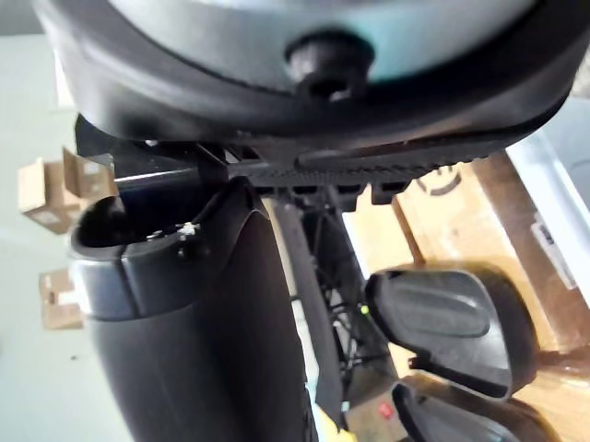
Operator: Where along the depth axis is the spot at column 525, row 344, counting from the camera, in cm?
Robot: 28 cm
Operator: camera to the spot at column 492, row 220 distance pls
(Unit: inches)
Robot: 11 in
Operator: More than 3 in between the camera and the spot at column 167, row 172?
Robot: no
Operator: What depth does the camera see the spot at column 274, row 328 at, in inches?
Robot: 3 in
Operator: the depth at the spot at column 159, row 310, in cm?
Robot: 5 cm
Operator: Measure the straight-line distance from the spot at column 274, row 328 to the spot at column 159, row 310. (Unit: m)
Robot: 0.03 m
